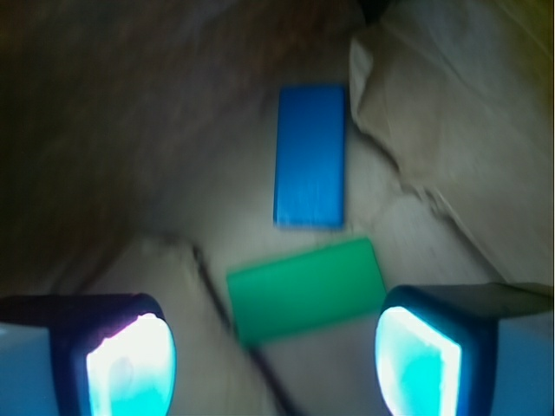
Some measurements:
i need the depth for the green slab seen at [305, 290]
Measure in centimetres. Return JSON.
Answer: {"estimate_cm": 11.3}
Let me know the depth of the bag wall seen at [451, 129]. Measure in centimetres. Return JSON.
Answer: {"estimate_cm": 12.1}
camera to the surface at [374, 101] distance pls
Measure in centimetres. Return JSON.
Answer: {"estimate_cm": 13.1}
From where this photo was taken, how far away is the blue block seen at [311, 155]? Measure in centimetres. Return JSON.
Answer: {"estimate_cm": 12.2}
Give me the depth of the surface at [286, 159]. Measure in centimetres. Return JSON.
Answer: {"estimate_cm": 12.4}
